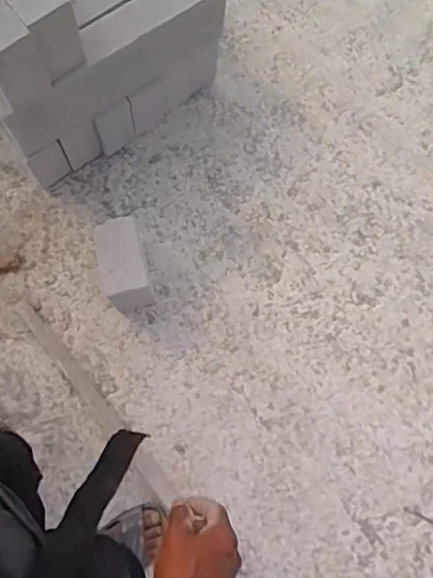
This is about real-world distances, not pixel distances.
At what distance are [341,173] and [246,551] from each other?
953 millimetres

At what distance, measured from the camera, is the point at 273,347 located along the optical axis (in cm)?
151.2

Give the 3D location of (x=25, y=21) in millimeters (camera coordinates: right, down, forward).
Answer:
(-366, -513, 1000)

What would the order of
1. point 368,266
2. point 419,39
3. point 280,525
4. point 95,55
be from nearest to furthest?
point 95,55
point 280,525
point 368,266
point 419,39

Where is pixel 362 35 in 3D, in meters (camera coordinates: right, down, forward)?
(0.460, -0.799, 1.760)

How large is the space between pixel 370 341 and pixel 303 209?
14.67 inches

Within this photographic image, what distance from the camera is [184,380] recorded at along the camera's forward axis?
58.13 inches

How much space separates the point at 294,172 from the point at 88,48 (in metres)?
0.69

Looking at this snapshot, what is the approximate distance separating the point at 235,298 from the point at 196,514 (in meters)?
0.91

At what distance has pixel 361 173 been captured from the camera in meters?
1.63

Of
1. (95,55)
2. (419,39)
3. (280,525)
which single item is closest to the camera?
(95,55)

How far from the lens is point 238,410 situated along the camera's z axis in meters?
1.47

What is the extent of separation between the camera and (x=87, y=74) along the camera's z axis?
1.21 m

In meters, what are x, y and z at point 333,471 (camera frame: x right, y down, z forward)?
(0.251, 0.393, 1.450)

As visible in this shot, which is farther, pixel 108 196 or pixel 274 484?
pixel 108 196

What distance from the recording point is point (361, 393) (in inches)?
58.93

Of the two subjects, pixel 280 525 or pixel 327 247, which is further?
pixel 327 247

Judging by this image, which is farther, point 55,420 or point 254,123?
point 254,123

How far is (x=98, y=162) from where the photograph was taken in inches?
62.47

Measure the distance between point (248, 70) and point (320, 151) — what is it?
33.8 centimetres

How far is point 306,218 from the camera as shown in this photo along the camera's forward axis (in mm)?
1595

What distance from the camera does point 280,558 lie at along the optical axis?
140.5 cm

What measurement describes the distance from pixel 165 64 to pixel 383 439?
3.348 feet
